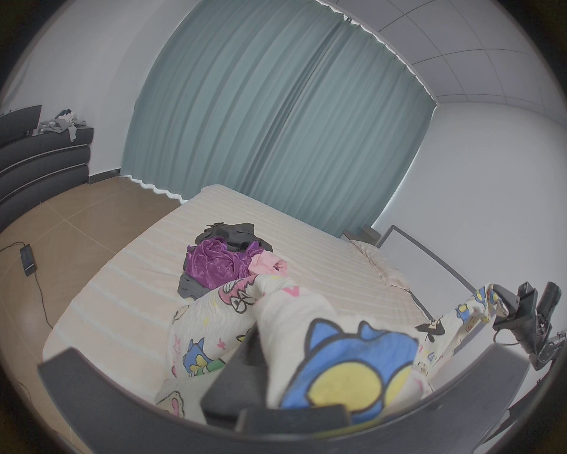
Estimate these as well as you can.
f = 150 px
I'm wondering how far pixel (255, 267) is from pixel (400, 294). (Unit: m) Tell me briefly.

Just about 1.30 meters.

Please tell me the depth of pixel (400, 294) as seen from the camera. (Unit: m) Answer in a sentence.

The depth is 1.03 meters.

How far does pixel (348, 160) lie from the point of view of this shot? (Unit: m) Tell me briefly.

1.56 meters from the camera.

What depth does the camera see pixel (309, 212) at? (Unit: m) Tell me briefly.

Close to 1.78 meters.

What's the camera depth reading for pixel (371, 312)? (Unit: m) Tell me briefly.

Depth: 0.66 meters.

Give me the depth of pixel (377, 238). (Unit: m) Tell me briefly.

About 1.79 meters from the camera.

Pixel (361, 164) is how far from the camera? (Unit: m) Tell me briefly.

Maybe 1.58 meters.

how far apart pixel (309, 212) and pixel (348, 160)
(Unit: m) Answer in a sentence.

That's roughly 0.74 meters.

